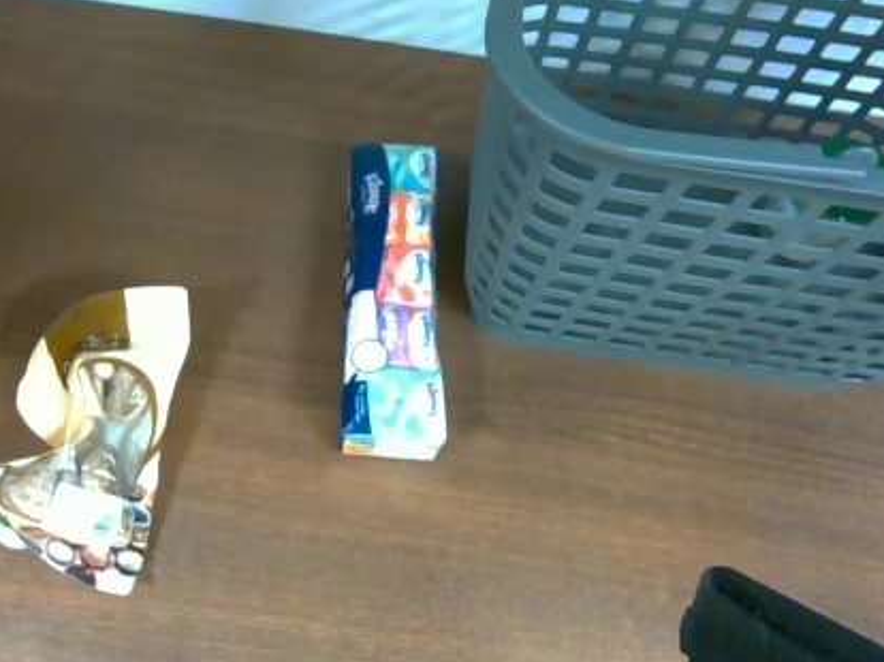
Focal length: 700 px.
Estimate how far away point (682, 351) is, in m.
0.550
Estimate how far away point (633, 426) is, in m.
0.554
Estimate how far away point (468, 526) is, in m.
0.512
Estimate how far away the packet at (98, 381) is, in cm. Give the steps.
True size ≈ 19.3 cm
Edge pixels: (24, 547), (140, 288)
Size in the image = √((140 − 24)² + (547 − 288)²) = 284 px
Distance = focal length × true size ÷ size in the image = 700 × 19.3 ÷ 284 = 47.6 cm
